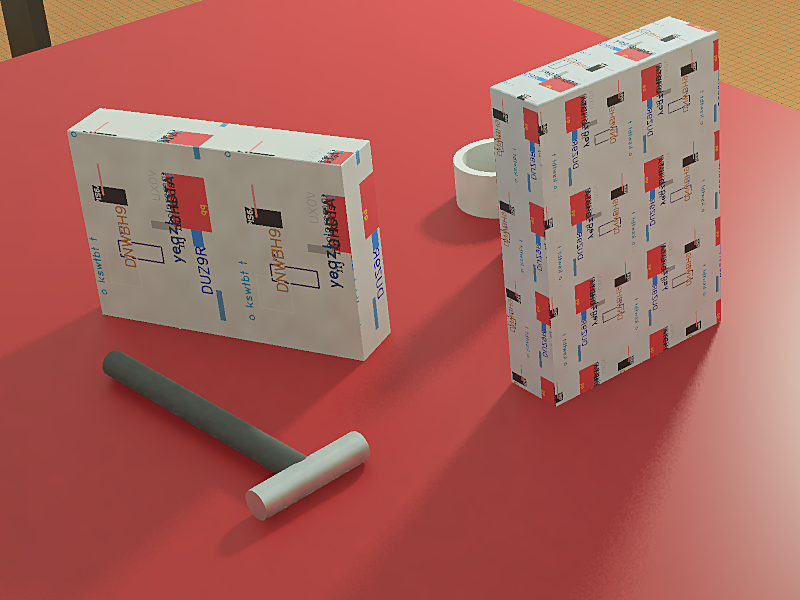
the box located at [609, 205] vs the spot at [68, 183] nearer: the box located at [609, 205]
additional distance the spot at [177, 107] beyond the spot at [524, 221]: 0.7 m
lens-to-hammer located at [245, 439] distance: 1.5 m
